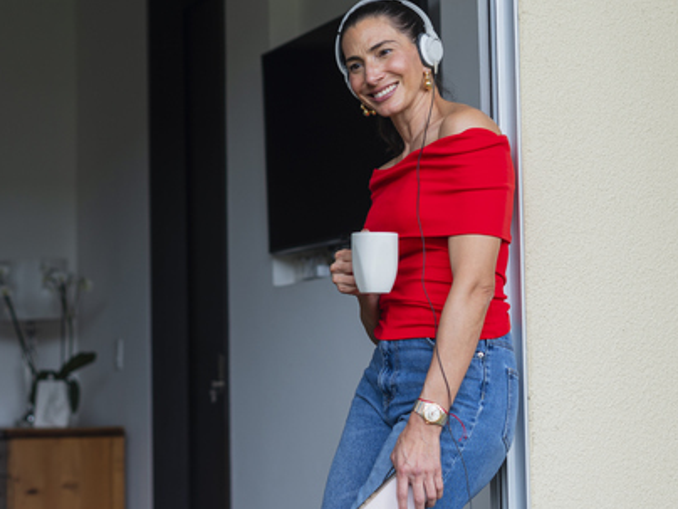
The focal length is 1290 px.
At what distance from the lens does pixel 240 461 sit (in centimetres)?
449

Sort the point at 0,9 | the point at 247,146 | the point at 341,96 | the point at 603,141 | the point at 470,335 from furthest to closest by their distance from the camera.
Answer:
1. the point at 0,9
2. the point at 247,146
3. the point at 341,96
4. the point at 603,141
5. the point at 470,335

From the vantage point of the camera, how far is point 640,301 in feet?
7.85

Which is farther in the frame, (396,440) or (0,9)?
(0,9)

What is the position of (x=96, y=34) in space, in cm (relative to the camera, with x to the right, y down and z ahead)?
(-114, -103, 601)

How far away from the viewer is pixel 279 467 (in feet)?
13.8

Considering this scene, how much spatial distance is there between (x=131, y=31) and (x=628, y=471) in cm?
375

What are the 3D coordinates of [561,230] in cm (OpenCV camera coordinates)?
(40, -4, 232)

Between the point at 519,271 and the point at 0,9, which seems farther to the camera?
the point at 0,9

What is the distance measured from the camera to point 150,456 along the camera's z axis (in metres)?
5.10

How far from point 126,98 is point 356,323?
7.44ft

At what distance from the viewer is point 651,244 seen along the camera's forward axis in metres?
2.41

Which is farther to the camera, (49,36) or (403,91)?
(49,36)

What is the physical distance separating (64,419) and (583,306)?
12.0 feet

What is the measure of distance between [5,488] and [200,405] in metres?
0.86

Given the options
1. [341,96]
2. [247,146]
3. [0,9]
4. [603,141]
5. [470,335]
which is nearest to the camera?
[470,335]

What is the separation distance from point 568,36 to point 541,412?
2.23 feet

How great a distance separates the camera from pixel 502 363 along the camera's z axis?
6.86ft

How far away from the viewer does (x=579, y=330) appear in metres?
2.32

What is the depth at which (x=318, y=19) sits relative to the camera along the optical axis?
13.9 feet

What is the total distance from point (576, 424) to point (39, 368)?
416 cm

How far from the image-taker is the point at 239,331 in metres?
4.55

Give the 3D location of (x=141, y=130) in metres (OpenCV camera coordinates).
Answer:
(-0.83, -0.52, 5.39)
